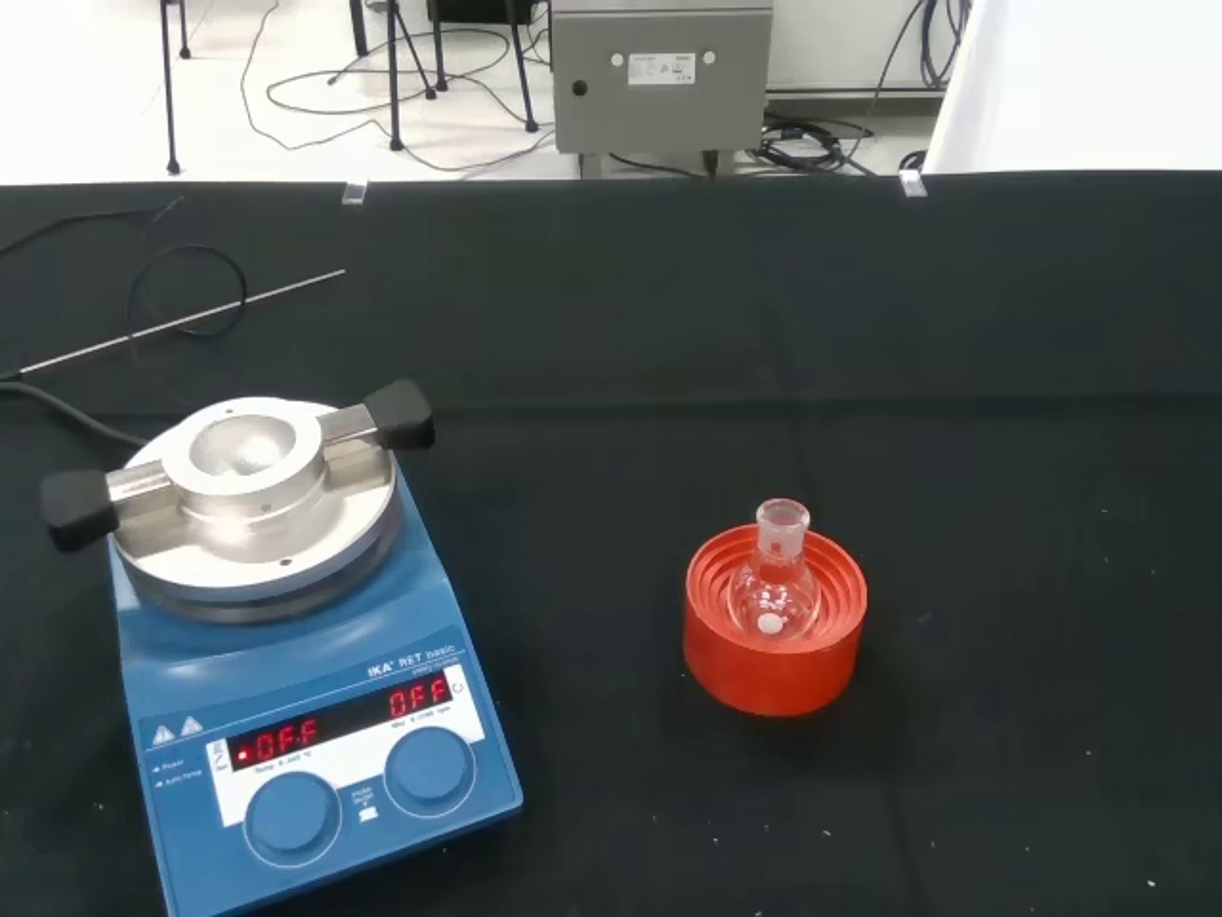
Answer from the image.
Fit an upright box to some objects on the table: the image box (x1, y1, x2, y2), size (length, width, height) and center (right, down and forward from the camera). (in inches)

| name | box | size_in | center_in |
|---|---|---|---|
| red plastic flask holder | [684, 525, 867, 716] | [3.6, 3.3, 1.9] | [3.4, 3.6, 24.5] |

